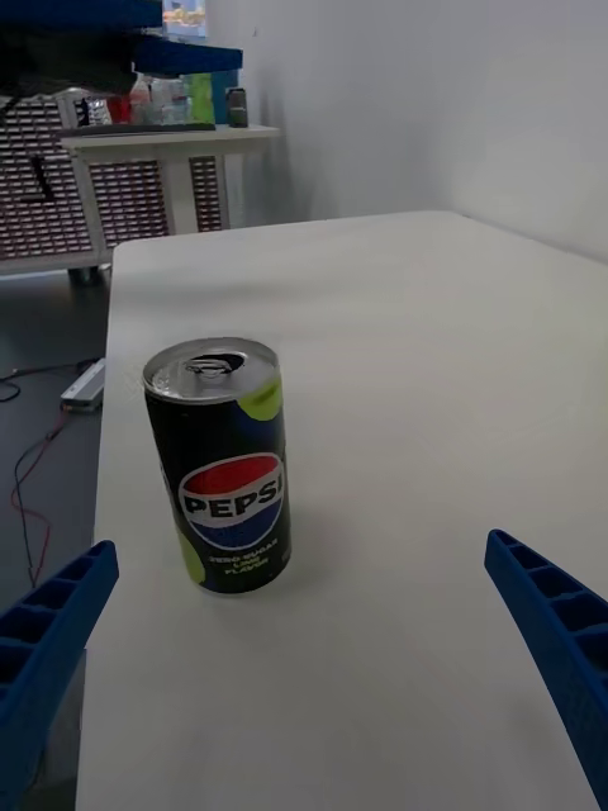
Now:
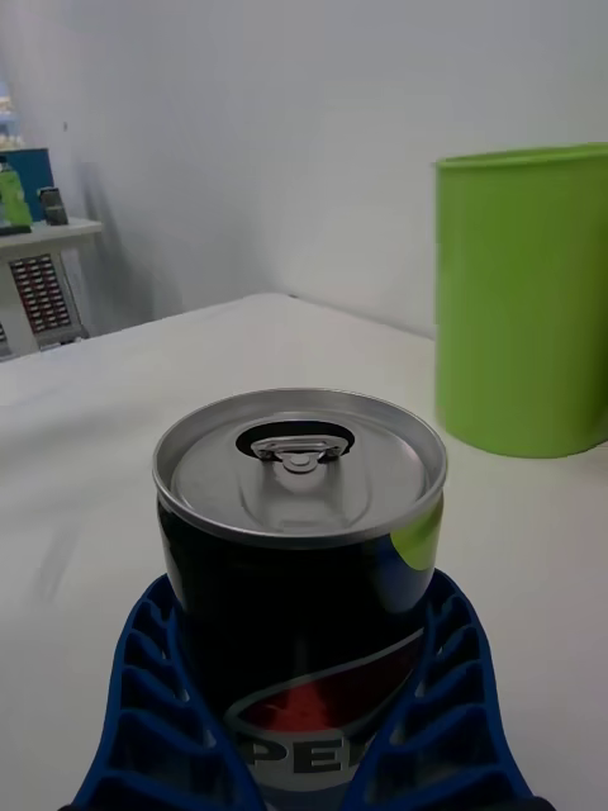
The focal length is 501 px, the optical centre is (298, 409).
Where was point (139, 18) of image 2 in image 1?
out of view
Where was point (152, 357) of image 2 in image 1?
[322, 248]
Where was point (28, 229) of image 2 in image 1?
[212, 127]
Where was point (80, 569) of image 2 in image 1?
hidden
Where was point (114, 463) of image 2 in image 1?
[288, 318]
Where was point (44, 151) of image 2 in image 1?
[239, 52]
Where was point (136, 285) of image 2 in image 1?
[295, 200]
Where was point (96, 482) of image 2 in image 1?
[273, 329]
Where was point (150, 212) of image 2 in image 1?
[327, 123]
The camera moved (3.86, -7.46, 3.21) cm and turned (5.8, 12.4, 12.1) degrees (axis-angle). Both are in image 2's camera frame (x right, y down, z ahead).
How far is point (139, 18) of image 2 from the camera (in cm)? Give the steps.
In image 1: out of view, so can't triangulate
Estimated depth ~ 106.1 cm
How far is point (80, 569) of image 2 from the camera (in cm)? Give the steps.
In image 1: hidden, so can't triangulate
Estimated depth ~ 33.7 cm
